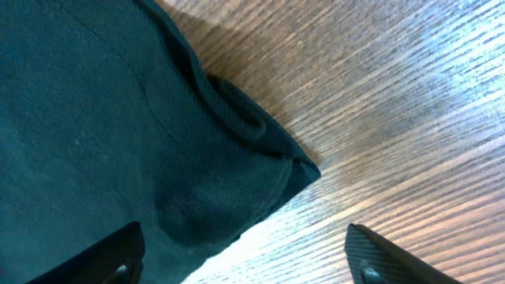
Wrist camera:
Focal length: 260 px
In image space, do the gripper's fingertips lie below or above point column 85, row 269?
In the shot, the gripper's fingertips are above point column 85, row 269.
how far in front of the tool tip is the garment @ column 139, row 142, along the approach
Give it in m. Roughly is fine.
The garment @ column 139, row 142 is 0.02 m ahead.
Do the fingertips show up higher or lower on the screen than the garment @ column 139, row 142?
In the frame, the fingertips appear lower than the garment @ column 139, row 142.
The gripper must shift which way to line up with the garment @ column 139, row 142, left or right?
Looks like left.
